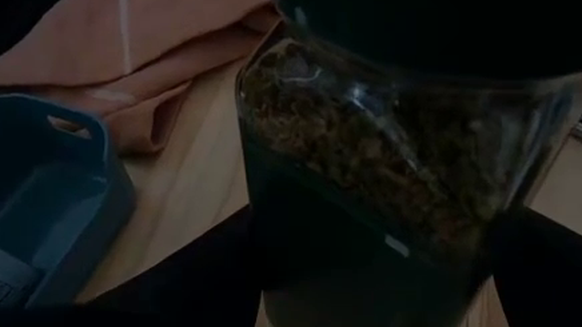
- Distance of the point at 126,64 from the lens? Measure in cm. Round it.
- 34 cm
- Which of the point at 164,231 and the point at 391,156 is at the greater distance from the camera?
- the point at 164,231
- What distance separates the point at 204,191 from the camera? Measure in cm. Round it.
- 29 cm
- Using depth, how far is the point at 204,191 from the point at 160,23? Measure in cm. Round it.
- 15 cm
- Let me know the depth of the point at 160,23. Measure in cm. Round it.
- 35 cm
